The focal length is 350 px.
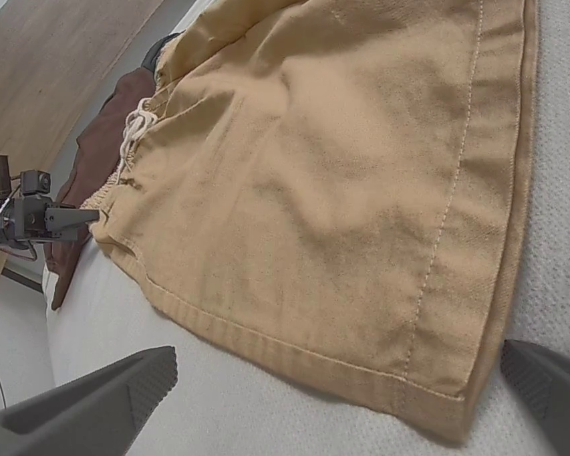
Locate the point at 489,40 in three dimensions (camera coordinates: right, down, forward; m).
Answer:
(0.076, -0.070, 0.104)

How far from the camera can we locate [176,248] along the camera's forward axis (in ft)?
0.77

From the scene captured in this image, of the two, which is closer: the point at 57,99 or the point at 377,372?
the point at 377,372

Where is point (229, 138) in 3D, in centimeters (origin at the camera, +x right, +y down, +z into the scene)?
(-3.9, -6.0, 23.3)

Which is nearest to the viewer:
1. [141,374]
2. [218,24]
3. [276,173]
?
[141,374]

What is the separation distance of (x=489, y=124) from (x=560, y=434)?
91mm

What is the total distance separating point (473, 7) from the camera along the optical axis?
0.11 metres

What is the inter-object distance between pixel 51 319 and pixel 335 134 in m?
0.64

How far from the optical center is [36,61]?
2.703 feet

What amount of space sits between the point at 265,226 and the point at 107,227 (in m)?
0.27

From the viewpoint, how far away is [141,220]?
0.31 metres

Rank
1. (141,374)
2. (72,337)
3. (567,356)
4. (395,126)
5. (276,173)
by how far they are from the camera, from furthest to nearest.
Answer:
(72,337) → (276,173) → (395,126) → (141,374) → (567,356)

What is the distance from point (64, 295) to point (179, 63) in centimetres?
40.5

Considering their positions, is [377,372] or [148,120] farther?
[148,120]

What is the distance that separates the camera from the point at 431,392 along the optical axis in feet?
0.28

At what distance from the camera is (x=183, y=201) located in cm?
25.1

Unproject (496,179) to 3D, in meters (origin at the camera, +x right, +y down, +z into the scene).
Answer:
(0.063, -0.013, 0.091)

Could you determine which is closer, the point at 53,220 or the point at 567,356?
the point at 567,356

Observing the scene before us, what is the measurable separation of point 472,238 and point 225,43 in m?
0.29

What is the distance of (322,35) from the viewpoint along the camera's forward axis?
0.639 ft

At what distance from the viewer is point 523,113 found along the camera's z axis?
0.09 m

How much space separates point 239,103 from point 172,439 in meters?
0.21

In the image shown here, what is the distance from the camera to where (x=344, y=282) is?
121mm
